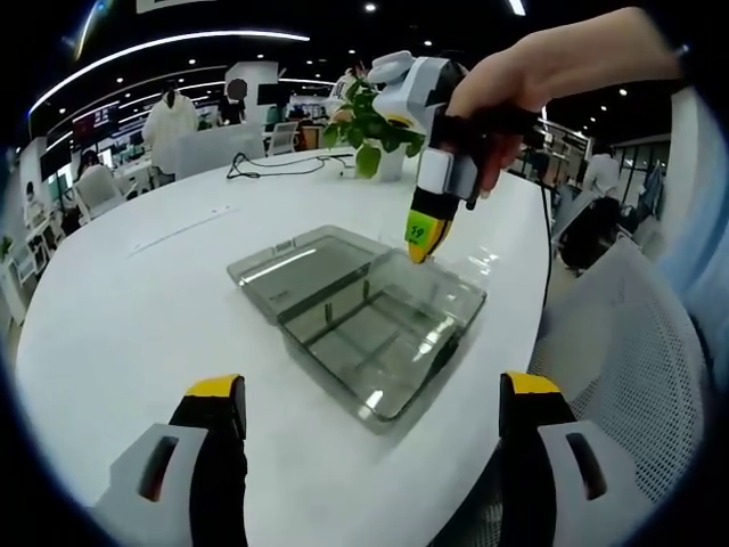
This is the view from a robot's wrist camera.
Query: is the camera less than 0.1 metres away from the box seen at [342, 307]
Write 1 for yes and 0 for no.
Result: 0
Query: At what distance from the camera does the surface at [453, 294] appear in m?
Result: 0.238 metres, roughly.
Query: Which is further off, the surface at [214, 184] or the surface at [542, 236]?
Result: It would be the surface at [214, 184].
Query: Tell me the distance from the viewpoint to the surface at [256, 342]. Report lengths in m.
Result: Approximately 0.201 metres.
Query: Length of the straight line joining the box seen at [342, 307] and the surface at [250, 462] in m?
Result: Approximately 0.165 metres.
Query: Tell me the distance from the viewpoint to the surface at [456, 179]. Report lengths in m.
Result: 0.166 metres.
Query: Straight-line distance, the surface at [456, 179] to the surface at [542, 236] in m?
Result: Estimated: 0.505 metres.
